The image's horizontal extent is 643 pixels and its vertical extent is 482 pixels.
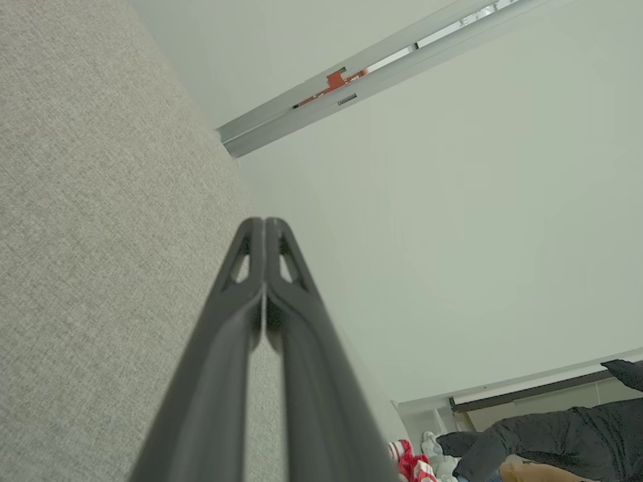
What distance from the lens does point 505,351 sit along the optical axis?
3.825ft

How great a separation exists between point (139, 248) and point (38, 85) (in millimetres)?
109

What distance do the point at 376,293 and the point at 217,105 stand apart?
0.579 meters

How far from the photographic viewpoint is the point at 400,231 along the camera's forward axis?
910 millimetres

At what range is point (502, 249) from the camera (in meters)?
0.952

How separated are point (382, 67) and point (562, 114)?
0.332 m

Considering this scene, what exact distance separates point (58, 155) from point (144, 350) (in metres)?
0.116

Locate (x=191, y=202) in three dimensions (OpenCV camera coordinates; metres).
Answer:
(-0.102, -0.030, 0.306)

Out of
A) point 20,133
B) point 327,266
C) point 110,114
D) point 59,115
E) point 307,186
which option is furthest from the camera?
point 327,266

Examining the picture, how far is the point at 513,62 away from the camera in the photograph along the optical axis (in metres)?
0.704

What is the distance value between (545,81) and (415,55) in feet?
0.743

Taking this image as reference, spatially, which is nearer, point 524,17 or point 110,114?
point 110,114

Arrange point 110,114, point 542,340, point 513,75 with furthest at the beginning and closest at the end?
1. point 542,340
2. point 513,75
3. point 110,114

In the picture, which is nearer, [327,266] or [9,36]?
[9,36]

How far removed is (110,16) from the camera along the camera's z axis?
0.956ft

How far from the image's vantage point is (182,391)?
5.9 cm

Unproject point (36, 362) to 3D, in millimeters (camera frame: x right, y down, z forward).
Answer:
(-119, 52, 155)

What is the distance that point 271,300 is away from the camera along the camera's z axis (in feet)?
0.255

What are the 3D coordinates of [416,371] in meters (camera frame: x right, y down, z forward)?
(0.257, 0.360, 1.215)

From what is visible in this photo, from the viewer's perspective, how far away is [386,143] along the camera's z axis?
0.782m

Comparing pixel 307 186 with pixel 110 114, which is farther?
pixel 307 186

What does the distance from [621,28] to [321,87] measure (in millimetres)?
476

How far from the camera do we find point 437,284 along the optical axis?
1010mm
